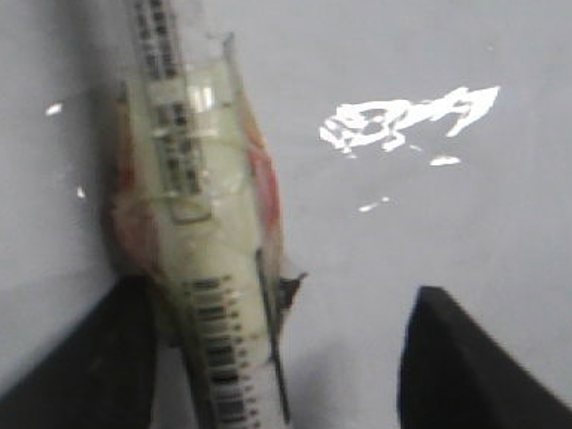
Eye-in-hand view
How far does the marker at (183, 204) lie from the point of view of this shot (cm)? Approximately 9.9cm.
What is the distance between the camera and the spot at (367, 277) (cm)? It's roughly 14.0cm from the lens.
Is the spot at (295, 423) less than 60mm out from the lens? no
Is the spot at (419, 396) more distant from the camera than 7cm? yes
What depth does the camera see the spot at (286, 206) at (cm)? Roughly 13.0cm.
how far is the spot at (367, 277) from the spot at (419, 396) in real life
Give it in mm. About 25mm.
